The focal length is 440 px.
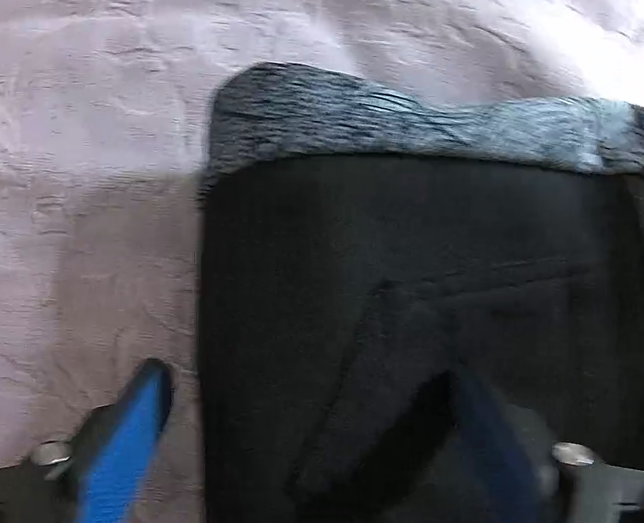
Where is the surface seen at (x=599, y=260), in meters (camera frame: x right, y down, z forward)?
(0.104, 0.000, 0.142)

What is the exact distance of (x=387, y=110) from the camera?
125 mm

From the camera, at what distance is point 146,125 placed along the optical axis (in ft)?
0.521

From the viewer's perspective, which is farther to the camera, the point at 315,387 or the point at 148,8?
the point at 148,8

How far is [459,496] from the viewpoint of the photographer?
0.356 feet

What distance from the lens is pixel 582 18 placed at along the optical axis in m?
0.230

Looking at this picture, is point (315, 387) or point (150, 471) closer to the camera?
point (315, 387)

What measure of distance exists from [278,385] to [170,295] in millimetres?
66

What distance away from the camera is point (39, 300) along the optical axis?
14.0 cm

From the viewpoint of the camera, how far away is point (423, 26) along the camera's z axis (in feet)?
0.636

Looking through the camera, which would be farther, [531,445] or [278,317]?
[278,317]

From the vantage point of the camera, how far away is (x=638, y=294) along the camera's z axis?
14.4 centimetres

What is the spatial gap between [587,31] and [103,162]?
298mm

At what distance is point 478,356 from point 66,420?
14.3 centimetres

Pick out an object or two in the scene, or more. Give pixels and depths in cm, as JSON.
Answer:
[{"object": "lilac embossed bedspread", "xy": [21, 114], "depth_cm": 14.7}]

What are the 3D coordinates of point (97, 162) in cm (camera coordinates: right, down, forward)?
(-8.7, -3.8, 15.2)

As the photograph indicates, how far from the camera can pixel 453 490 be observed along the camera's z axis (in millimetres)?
108

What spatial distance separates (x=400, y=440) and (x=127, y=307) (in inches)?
4.06
